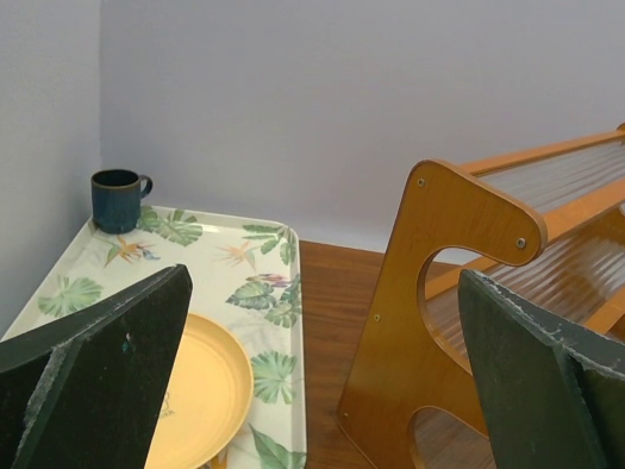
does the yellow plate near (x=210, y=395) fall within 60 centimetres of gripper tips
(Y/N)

Y

